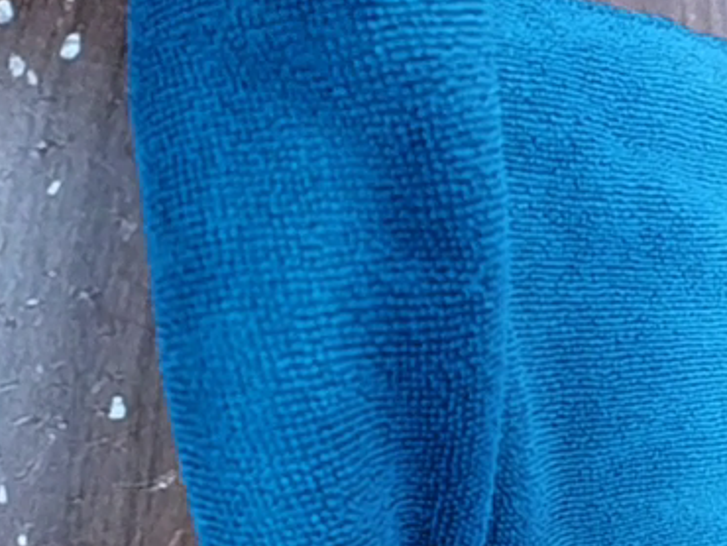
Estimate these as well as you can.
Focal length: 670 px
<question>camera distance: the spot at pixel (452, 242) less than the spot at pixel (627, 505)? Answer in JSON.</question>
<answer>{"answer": true}</answer>
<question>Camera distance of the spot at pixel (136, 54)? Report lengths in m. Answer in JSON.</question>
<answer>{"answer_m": 0.076}</answer>
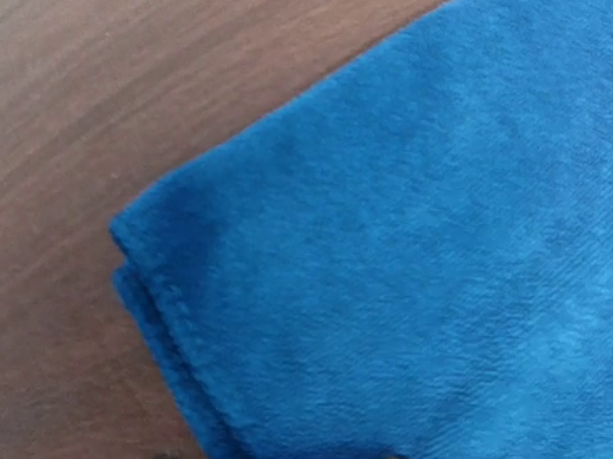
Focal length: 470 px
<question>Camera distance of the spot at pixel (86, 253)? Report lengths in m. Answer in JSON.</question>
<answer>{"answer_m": 0.128}</answer>
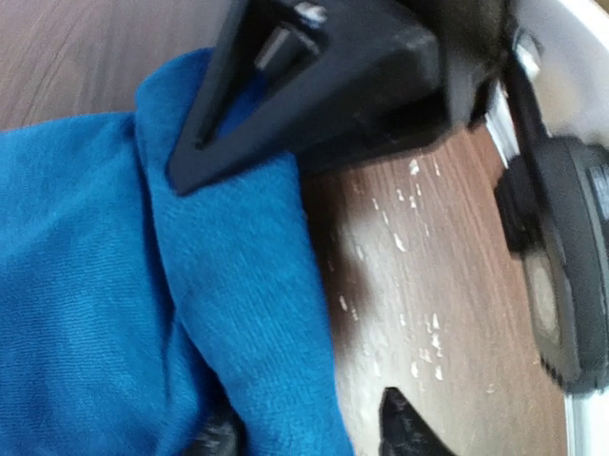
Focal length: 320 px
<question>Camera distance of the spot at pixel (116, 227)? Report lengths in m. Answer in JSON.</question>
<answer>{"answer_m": 0.097}</answer>
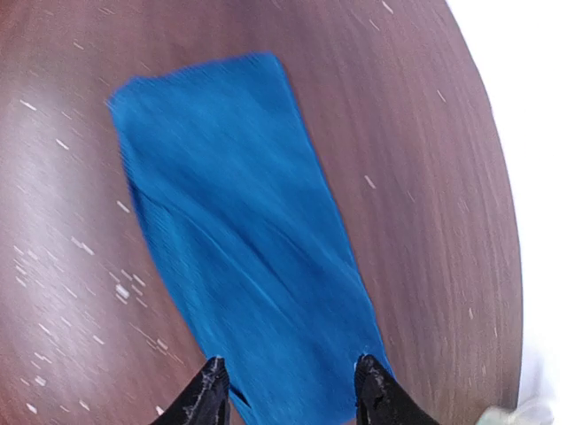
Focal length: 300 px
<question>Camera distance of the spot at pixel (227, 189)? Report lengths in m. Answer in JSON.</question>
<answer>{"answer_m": 0.214}</answer>
